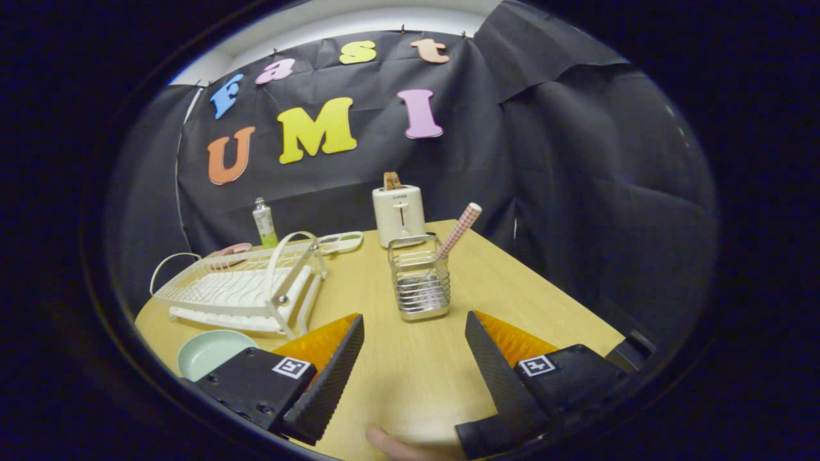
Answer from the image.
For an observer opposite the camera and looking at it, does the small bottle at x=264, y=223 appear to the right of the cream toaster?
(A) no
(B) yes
(B) yes
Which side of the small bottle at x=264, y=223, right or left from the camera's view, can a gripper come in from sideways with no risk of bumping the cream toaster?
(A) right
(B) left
(B) left
